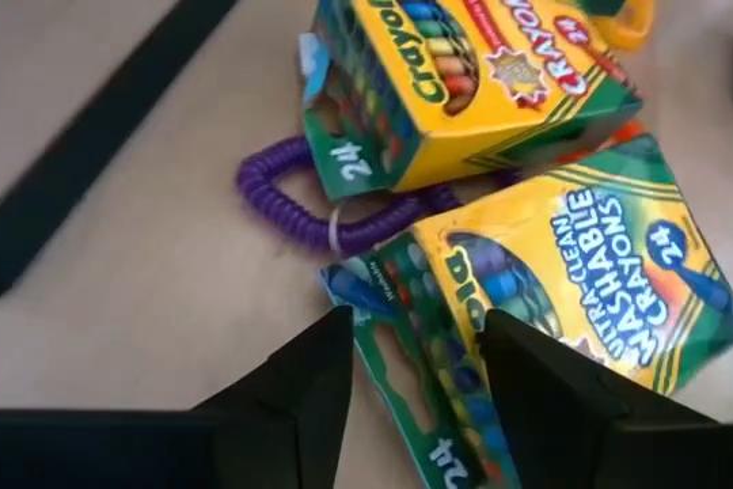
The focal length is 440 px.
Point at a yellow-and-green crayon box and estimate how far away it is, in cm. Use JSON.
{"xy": [474, 86], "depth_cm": 13.2}
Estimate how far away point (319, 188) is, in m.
0.140
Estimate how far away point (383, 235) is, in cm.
13.7
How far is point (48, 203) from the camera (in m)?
0.112
